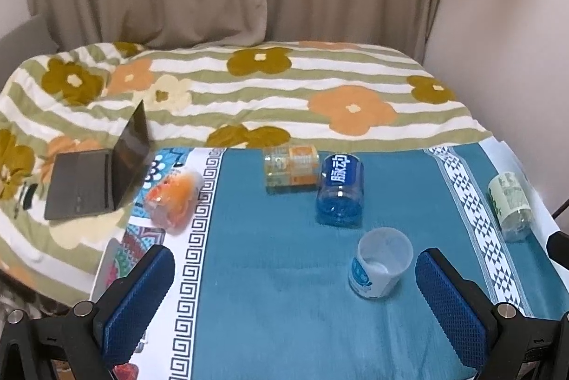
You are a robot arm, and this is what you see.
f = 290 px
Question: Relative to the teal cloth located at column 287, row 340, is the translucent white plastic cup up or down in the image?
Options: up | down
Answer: up

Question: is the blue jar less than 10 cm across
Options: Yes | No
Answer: Yes

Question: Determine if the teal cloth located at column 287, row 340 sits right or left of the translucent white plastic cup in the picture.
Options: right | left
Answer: left

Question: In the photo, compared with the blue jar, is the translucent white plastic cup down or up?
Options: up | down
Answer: down

